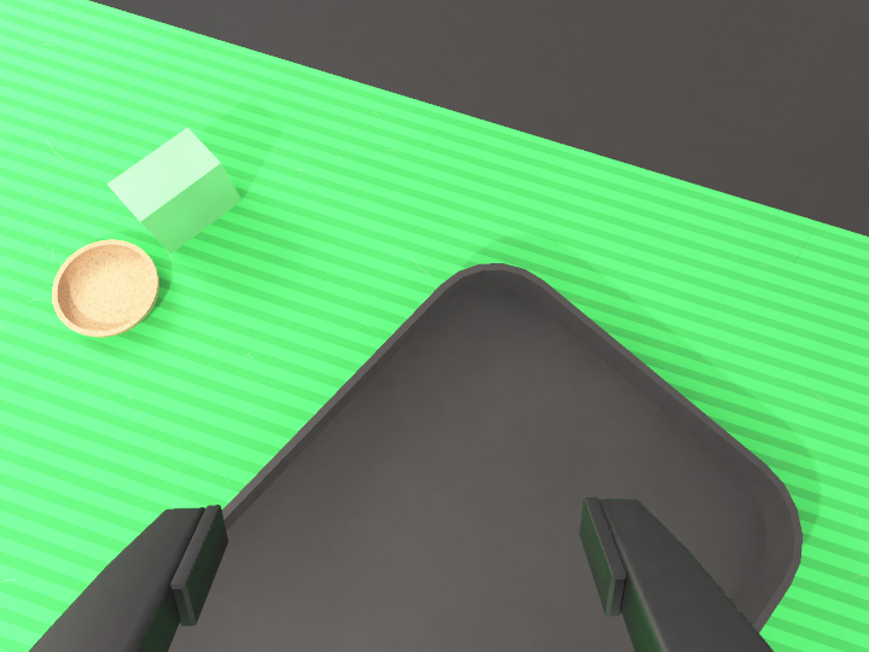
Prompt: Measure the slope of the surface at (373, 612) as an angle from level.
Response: ~0°

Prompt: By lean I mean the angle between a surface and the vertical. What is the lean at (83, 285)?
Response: ~90°

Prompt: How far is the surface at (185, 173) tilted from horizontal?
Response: ~0°

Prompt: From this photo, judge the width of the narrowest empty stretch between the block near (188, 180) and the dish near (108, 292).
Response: ~1.0 centimetres

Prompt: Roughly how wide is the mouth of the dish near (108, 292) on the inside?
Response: ~5.2 centimetres

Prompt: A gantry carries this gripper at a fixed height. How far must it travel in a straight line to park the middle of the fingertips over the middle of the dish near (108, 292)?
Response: ~21.0 centimetres

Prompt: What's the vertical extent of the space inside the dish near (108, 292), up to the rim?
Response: ~0.7 centimetres

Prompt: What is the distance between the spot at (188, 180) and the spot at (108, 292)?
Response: ~8.4 centimetres

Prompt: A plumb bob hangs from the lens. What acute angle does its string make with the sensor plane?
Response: ~73°

